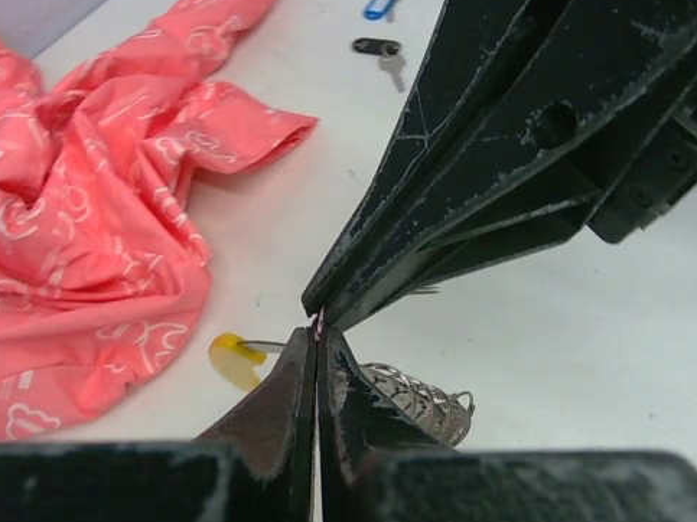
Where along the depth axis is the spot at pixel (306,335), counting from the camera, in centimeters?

13.8 centimeters

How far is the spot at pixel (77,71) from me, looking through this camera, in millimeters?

446 millimeters

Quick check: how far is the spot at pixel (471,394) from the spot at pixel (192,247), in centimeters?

20.8 centimeters

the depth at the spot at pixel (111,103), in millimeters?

447 millimeters

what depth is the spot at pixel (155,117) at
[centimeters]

45.0 centimeters

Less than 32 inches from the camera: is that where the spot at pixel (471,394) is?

yes

